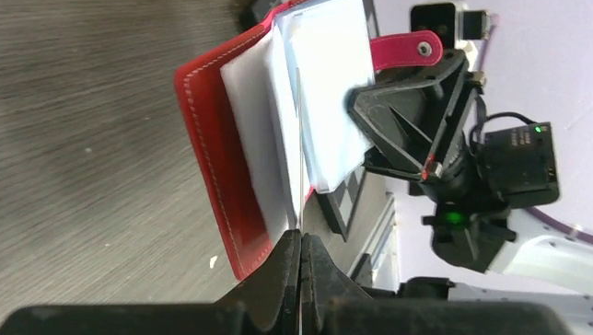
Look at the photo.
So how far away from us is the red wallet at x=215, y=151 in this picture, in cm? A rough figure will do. 15 centimetres
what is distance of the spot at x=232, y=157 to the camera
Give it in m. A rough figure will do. 0.16 metres
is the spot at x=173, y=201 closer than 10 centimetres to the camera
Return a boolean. false
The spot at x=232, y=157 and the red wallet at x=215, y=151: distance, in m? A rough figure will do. 0.01 metres
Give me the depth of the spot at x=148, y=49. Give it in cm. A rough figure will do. 25 centimetres
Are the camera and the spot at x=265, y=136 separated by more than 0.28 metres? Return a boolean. false
